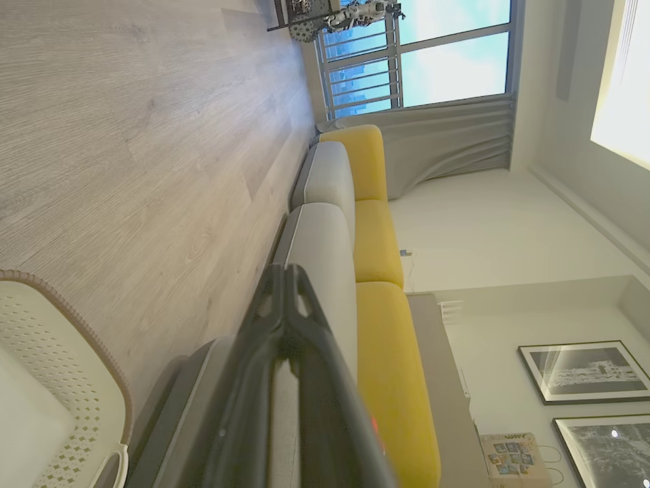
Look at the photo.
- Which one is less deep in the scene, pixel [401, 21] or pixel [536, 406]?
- Pixel [536, 406]
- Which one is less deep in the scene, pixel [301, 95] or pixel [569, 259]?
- Pixel [569, 259]
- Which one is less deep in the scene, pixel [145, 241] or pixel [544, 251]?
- Pixel [145, 241]
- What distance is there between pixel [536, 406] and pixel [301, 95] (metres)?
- 2.88m
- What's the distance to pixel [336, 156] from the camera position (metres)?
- 2.53m
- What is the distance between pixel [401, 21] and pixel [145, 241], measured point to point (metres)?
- 3.65m
